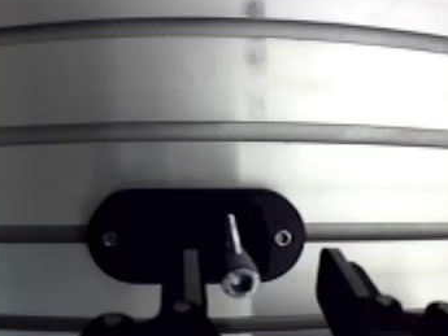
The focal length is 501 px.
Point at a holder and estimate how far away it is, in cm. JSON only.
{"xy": [145, 238], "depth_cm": 23.4}
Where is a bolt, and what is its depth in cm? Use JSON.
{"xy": [234, 259], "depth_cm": 19.8}
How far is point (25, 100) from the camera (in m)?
0.229
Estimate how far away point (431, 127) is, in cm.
23.1
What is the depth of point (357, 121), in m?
0.230
